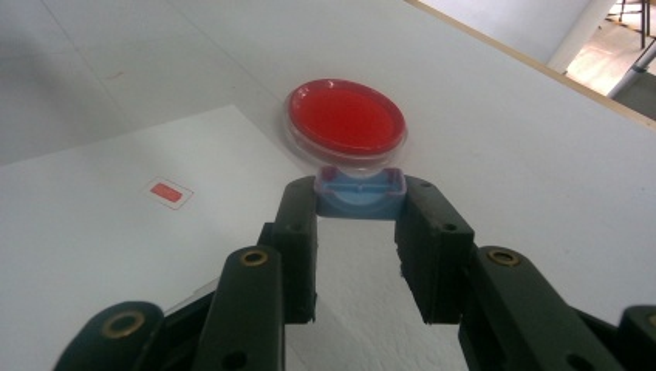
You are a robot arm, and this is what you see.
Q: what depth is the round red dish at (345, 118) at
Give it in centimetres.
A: 21.2
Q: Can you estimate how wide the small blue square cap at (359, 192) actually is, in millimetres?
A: 10
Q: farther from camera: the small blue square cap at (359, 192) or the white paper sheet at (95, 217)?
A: white paper sheet
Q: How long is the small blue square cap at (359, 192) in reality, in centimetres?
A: 2.2
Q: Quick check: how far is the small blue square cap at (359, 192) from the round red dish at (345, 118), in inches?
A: 5.3
